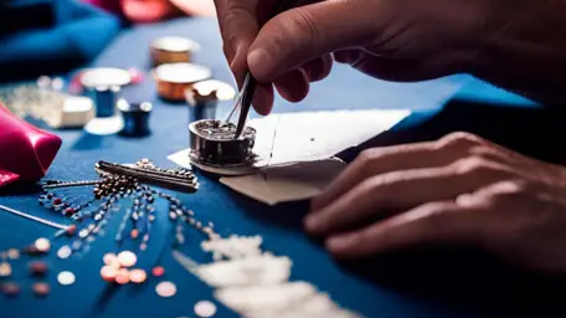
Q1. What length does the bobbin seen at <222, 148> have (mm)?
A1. 35 millimeters

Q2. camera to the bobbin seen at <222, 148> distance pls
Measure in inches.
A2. 28.5 inches

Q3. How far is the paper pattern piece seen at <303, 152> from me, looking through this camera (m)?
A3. 0.743 meters

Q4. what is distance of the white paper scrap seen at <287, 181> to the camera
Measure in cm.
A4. 70.9 centimeters

